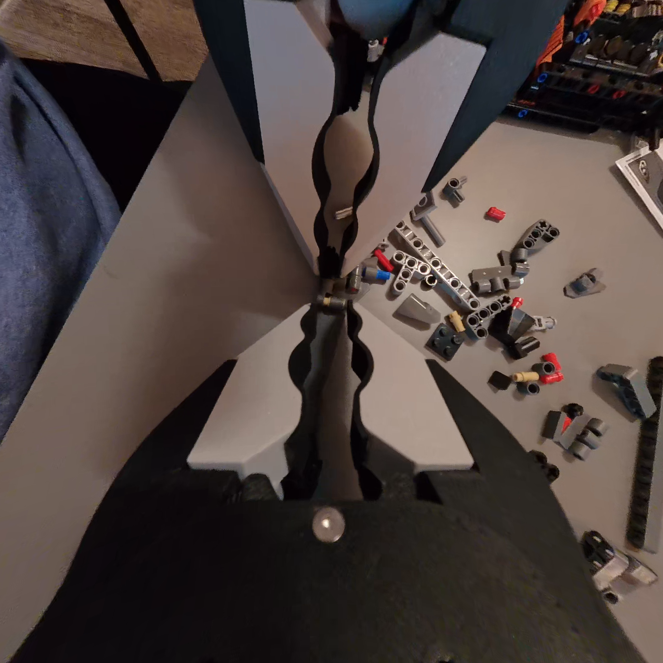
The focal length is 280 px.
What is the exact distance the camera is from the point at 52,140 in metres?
0.206

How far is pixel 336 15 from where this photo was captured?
0.090 meters

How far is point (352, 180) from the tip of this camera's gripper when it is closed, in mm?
88

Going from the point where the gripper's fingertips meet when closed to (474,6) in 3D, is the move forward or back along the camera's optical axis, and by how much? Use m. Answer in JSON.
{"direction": "back", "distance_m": 0.086}

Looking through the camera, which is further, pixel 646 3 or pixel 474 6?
pixel 646 3

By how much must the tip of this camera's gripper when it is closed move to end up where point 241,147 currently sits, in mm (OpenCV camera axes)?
(-59, -106, 29)

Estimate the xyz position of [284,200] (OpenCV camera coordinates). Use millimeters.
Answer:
(-19, -54, 114)

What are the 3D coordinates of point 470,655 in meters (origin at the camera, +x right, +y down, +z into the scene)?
(0.018, 0.043, 0.037)

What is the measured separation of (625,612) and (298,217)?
24.9 cm

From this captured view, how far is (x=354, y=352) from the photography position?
108 millimetres

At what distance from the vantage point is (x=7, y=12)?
1.124m

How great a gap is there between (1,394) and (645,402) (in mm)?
340

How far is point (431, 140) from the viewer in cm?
9.0

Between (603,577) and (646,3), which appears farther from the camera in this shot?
(646,3)

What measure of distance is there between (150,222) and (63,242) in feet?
0.216

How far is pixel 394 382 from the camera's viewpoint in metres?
0.085

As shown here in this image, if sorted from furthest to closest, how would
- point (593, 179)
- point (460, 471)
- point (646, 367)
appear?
point (593, 179), point (646, 367), point (460, 471)

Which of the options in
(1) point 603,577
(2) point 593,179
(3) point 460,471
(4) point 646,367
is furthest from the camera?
(2) point 593,179

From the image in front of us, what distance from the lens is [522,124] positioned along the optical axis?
0.628 ft

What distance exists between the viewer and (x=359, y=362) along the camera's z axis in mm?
105

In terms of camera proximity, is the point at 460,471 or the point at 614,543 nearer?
the point at 460,471

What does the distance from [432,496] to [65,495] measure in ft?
0.600

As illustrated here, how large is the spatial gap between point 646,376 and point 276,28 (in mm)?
241

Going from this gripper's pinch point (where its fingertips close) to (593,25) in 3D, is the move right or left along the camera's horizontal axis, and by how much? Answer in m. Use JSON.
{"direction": "right", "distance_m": 0.157}

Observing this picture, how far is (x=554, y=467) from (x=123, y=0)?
2027 millimetres

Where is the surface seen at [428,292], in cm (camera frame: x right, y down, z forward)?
(5.8, -2.3, 16.8)

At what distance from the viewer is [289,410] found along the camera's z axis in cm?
7.5
